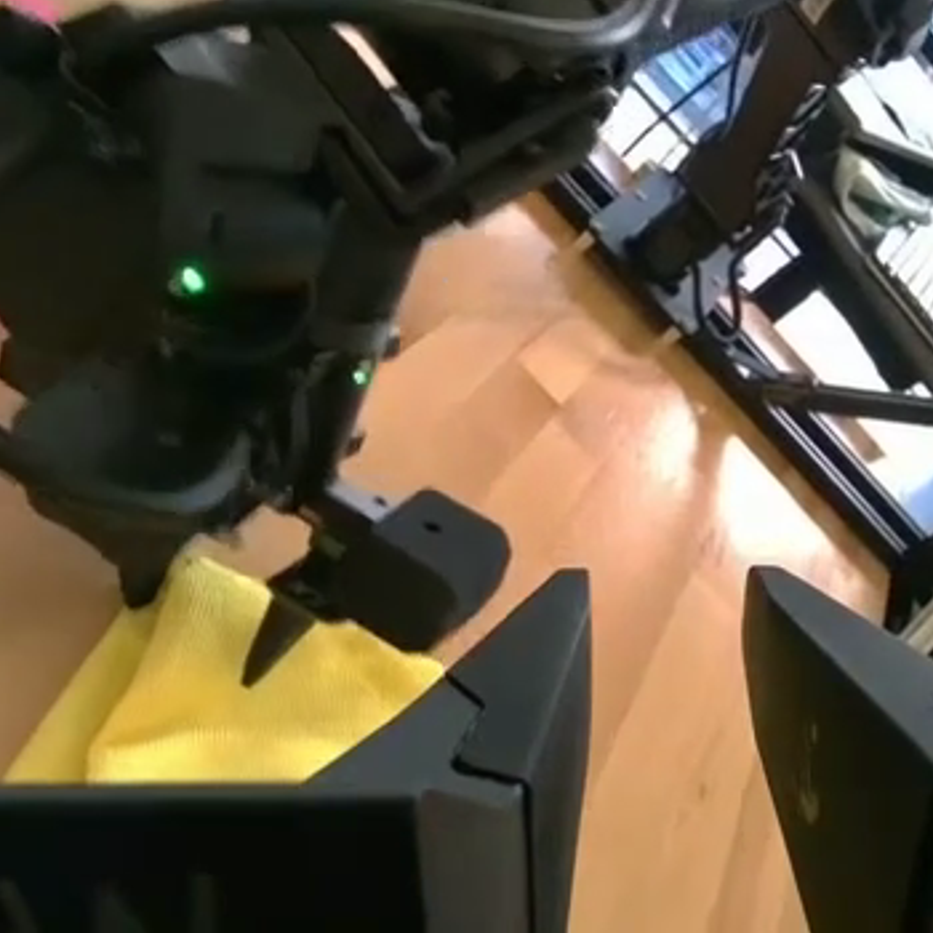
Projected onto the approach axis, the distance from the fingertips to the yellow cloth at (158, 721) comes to eighteen centimetres.
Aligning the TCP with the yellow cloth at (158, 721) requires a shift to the left.
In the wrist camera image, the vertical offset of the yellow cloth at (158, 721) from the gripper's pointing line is fifteen centimetres down.
